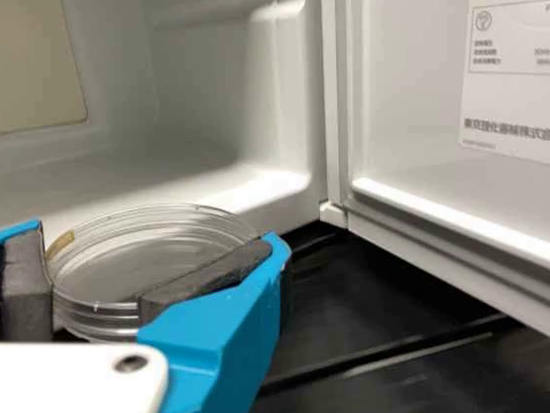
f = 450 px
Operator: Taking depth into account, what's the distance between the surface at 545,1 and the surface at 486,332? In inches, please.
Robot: 7.4 inches
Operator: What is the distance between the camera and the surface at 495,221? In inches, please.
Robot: 8.6 inches
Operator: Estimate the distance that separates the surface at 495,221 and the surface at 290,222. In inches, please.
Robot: 6.5 inches
